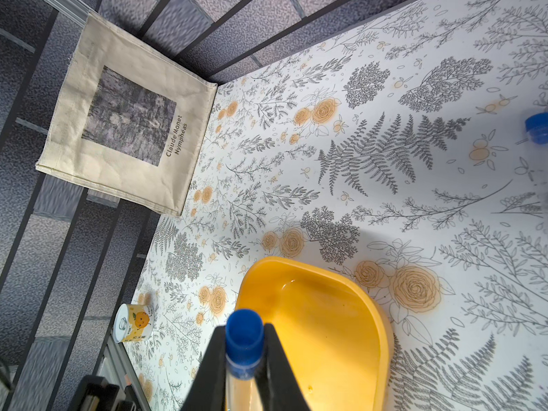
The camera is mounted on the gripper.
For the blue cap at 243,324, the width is 0.5 inches.
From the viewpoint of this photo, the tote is 21.3 inches away.
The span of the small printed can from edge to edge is 3.5 inches.
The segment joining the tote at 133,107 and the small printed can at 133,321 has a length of 17.7 inches.
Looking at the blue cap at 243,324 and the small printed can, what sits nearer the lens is the blue cap.
